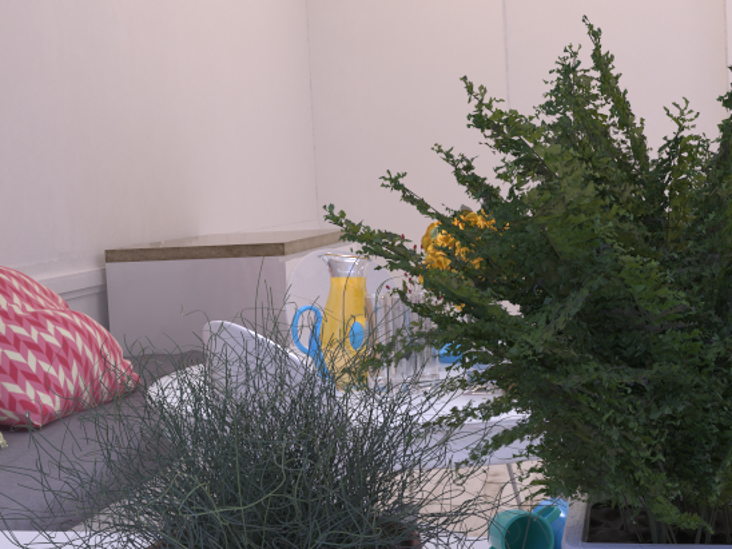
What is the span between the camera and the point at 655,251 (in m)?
0.72

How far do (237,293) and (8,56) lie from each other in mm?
1068

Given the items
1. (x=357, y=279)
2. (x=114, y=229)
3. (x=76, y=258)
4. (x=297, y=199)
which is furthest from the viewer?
(x=297, y=199)

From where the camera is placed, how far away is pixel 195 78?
17.0 ft

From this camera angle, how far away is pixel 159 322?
412 cm

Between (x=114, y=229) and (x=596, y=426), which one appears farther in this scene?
(x=114, y=229)

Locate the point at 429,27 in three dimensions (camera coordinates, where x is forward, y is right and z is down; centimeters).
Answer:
(683, 37, -143)

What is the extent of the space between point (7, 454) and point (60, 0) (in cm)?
193

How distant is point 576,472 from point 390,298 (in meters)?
1.48

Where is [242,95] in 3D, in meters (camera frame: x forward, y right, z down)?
(5.78, -0.60, -0.88)

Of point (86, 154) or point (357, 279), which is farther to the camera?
point (86, 154)

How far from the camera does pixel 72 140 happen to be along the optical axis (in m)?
4.03

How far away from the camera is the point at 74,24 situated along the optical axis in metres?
4.06

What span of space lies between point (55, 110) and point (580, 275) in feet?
11.3

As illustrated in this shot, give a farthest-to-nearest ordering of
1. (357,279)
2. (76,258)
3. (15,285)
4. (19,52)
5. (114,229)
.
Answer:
(114,229), (76,258), (19,52), (15,285), (357,279)

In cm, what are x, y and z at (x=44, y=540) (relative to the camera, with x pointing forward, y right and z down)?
(143, -38, 32)

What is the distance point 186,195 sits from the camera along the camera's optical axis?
5.03 metres

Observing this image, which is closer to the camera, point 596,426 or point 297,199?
point 596,426

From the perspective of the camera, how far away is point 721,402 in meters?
0.72

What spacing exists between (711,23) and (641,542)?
6.29m

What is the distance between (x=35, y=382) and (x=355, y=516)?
208 cm

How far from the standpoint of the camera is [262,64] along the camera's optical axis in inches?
241

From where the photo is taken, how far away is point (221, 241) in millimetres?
4372
